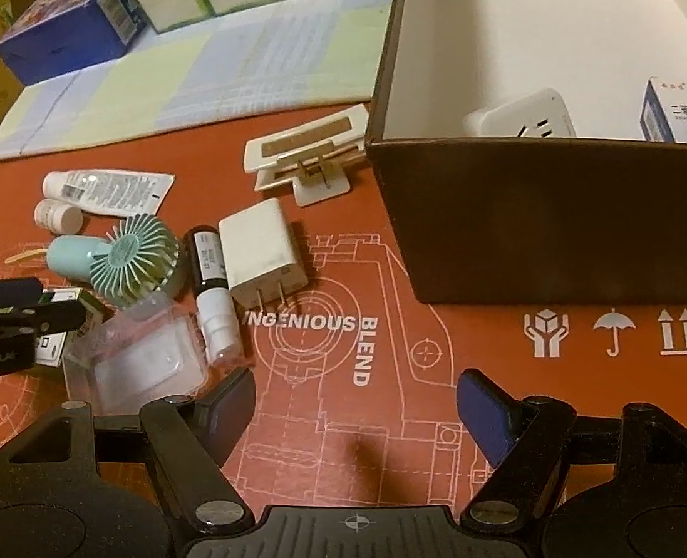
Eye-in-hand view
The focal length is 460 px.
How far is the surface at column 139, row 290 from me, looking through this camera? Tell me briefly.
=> Depth: 26.3 cm.
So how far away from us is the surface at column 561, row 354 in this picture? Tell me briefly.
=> Estimated at 20.7 cm.
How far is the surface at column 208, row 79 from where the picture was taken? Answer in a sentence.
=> That's 39.9 cm.
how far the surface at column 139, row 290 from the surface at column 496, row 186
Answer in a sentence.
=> It comes to 21.2 cm.
